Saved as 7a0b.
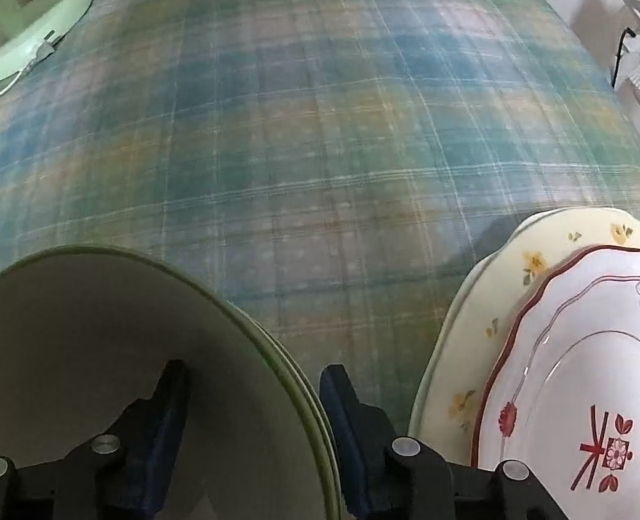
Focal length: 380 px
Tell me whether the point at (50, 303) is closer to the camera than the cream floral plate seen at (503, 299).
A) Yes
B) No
A

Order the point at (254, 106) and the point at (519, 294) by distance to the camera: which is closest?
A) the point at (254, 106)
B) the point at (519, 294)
B

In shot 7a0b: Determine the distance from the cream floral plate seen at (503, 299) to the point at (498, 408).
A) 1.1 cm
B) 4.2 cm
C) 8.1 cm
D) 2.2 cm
B

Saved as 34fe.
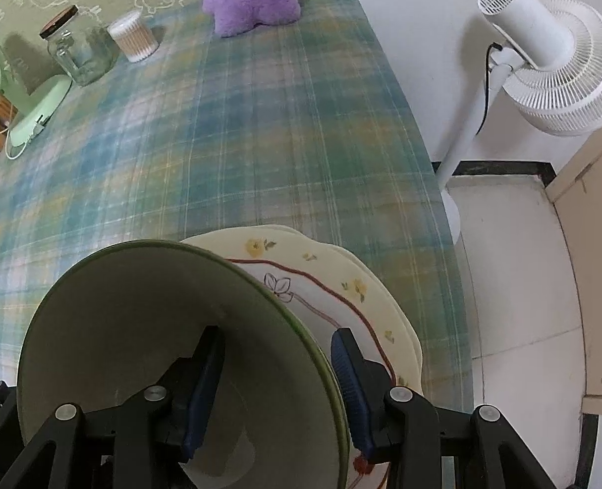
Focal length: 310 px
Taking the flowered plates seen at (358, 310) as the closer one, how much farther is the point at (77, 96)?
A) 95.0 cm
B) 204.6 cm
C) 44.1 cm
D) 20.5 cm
D

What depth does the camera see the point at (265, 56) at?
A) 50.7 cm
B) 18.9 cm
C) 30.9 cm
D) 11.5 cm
C

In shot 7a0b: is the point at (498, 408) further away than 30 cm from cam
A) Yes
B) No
B

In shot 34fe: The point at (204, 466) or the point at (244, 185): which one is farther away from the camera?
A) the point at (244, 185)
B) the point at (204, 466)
A

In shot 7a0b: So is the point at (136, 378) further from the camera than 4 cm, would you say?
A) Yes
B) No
A

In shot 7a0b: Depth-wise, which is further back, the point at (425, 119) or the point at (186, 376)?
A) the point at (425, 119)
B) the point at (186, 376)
A

